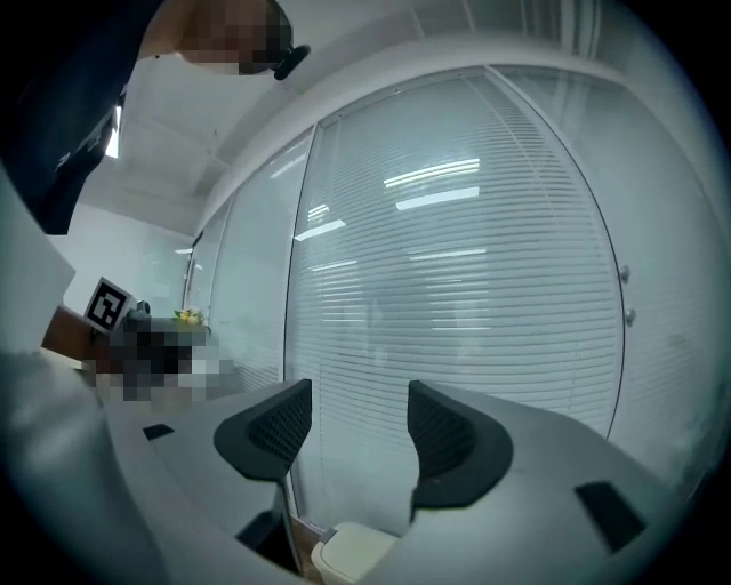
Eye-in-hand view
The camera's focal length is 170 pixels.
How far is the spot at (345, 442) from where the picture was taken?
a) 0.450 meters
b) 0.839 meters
a
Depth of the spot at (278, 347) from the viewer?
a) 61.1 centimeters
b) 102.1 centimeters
a
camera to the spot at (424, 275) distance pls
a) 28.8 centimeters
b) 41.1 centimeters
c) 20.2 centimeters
b
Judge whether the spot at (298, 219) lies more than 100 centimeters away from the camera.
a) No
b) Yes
a
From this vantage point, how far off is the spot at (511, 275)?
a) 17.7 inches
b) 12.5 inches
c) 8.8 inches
b
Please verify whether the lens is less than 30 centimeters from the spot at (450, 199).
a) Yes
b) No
b
